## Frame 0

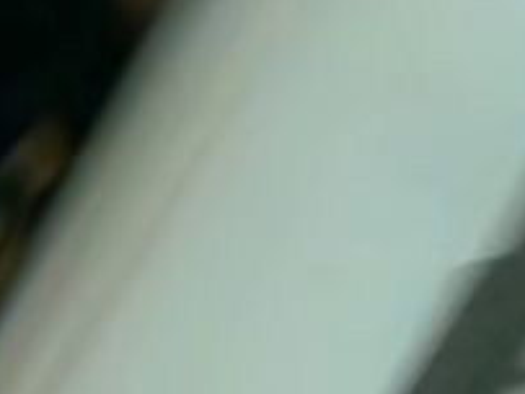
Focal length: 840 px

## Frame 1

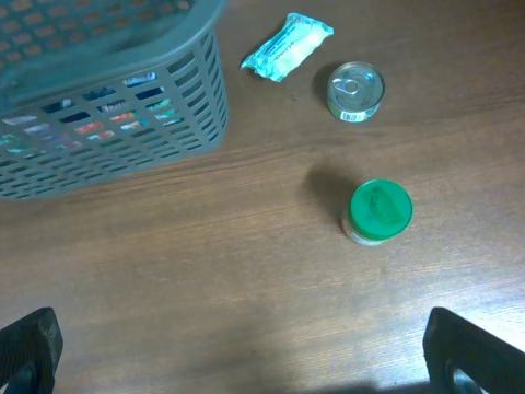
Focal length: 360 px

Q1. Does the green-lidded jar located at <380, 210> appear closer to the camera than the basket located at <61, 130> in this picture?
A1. Nope.

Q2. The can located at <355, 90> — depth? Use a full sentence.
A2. The range from the camera to the can located at <355, 90> is 485 mm.

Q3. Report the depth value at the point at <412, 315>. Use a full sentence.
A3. The image puts the point at <412, 315> at a depth of 443 mm.

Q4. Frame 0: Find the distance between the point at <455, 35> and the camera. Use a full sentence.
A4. The point at <455, 35> lies at roughly 468 mm from the camera.

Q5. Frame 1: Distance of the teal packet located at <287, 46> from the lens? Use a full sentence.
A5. The teal packet located at <287, 46> has a depth from the camera of 505 mm.

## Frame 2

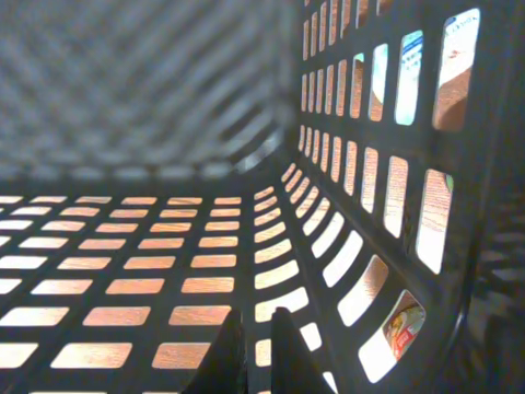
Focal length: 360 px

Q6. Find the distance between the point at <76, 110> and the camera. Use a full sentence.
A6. The camera is separated from the point at <76, 110> by 286 mm.

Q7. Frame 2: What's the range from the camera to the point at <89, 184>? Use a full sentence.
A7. The distance between the lens and the point at <89, 184> is 300 mm.

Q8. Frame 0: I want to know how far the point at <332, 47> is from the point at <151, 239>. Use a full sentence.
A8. The segment joining the point at <332, 47> and the point at <151, 239> has a length of 138 mm.

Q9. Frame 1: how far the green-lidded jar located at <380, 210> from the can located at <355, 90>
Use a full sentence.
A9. The real-world distance between the green-lidded jar located at <380, 210> and the can located at <355, 90> is approximately 184 mm.

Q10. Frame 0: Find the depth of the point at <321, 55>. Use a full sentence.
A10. The z-distance from the camera to the point at <321, 55> is 452 mm.

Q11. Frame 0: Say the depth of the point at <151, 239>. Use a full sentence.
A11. Seen from the camera, the point at <151, 239> lies at a depth of 460 mm.

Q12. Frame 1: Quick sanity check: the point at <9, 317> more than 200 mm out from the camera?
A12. Yep.

